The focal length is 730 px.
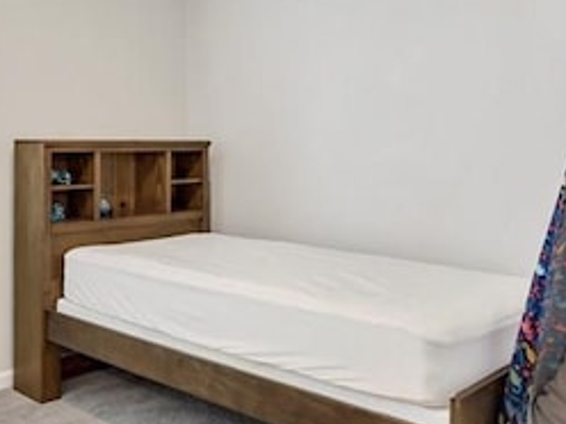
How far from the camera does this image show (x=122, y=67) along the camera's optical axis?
12.9ft

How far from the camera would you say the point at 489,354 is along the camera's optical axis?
7.52 ft

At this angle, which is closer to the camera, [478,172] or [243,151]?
[478,172]

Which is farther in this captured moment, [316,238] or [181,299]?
[316,238]

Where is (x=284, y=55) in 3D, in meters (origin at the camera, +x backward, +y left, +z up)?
(-3.88, 0.00, 0.84)

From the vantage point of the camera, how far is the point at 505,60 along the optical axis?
123 inches

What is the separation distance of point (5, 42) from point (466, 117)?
2153 mm

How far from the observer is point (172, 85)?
4277 mm

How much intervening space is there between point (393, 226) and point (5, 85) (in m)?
1.96

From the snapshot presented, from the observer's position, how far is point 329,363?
91.2 inches

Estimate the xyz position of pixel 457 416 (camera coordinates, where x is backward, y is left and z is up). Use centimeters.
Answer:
(-204, -44, -53)

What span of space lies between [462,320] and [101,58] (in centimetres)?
248

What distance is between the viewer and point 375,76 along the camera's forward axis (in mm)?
3518

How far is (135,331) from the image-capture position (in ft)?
9.77

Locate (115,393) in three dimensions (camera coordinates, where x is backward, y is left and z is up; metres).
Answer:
(-3.53, 0.82, -0.87)

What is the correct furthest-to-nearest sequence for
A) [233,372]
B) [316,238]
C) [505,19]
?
[316,238] > [505,19] > [233,372]

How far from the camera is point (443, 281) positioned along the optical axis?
9.05 ft

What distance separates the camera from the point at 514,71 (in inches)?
122

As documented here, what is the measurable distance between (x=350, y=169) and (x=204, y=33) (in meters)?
1.29

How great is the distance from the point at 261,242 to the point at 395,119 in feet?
2.89

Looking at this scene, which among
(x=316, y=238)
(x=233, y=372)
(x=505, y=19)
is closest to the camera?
(x=233, y=372)

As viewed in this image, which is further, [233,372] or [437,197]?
[437,197]

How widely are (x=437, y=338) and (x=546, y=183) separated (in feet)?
3.98
